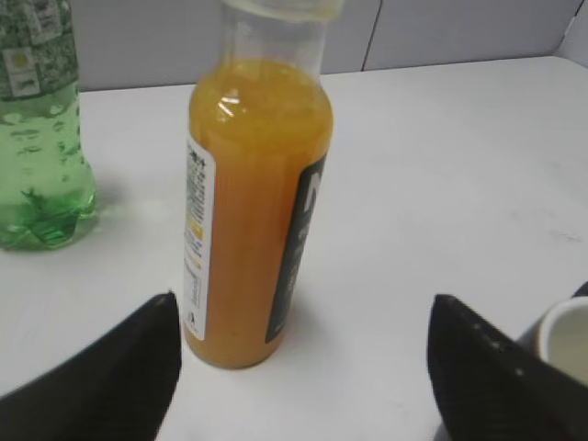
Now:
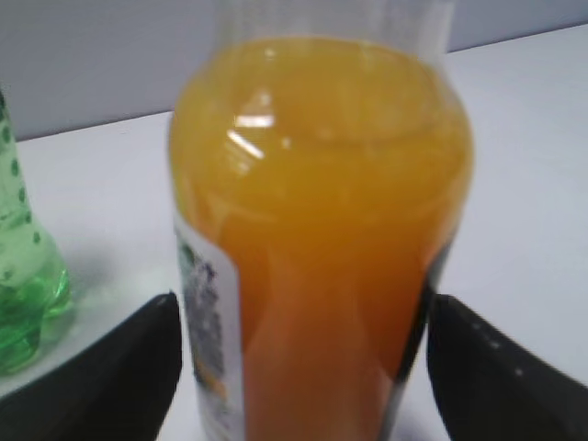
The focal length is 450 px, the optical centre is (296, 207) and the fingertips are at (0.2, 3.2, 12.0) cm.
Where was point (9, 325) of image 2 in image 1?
[56, 216]
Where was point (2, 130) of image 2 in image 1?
[74, 87]
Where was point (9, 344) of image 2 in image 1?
[54, 229]
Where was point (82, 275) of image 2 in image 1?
[104, 195]
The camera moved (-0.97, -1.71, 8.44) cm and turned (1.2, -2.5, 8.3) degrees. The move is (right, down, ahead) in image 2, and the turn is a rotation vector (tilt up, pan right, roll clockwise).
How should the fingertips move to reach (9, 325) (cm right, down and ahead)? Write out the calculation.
Match in image 1: (56, 216)
Lens distortion: small
With the camera's turn undone = (56, 216) rotated by (-1.2, 2.5, -8.3) degrees = (85, 258)
Parallax in x = 85 - 9 = 76 px
Pixels from centre = 85 - 296 = -211 px
Depth = (focal length * move right - pixels from centre * move ahead) / parallax = (450 * (-0.97) - (-211) * 8.44) / 76 = (-436.5 - (-1780.84)) / 76 = 1344.34 / 76 = 17.7 cm
Right of the camera = (x - centre x) * depth / focal length = (9 - 296) * 17.7 / 450 = -11.3 cm
Down from the camera = (y - centre y) * depth / focal length = (325 - 207) * 17.7 / 450 = 4.6 cm
From the fingertips = (right, down, depth) - fingertips = (-11.3, 4.6, 17.7) - (0.2, 3.2, 12.0) = (-11.5, 1.4, 5.7) cm
Between the fingers? no
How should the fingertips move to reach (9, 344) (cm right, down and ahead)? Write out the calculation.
Match in image 1: (54, 229)
Lens distortion: small
With the camera's turn undone = (54, 229) rotated by (-1.2, 2.5, -8.3) degrees = (84, 270)
Parallax in x = 84 - 9 = 75 px
Pixels from centre = 84 - 296 = -212 px
Depth = (focal length * move right - pixels from centre * move ahead) / parallax = (450 * (-0.97) - (-212) * 8.44) / 75 = (-436.5 - (-1789.28)) / 75 = 1352.78 / 75 = 18.0 cm
Right of the camera = (x - centre x) * depth / focal length = (9 - 296) * 18.0 / 450 = -11.5 cm
Down from the camera = (y - centre y) * depth / focal length = (344 - 207) * 18.0 / 450 = 5.5 cm
From the fingertips = (right, down, depth) - fingertips = (-11.5, 5.5, 18.0) - (0.2, 3.2, 12.0) = (-11.7, 2.3, 6.0) cm
Between the fingers? no
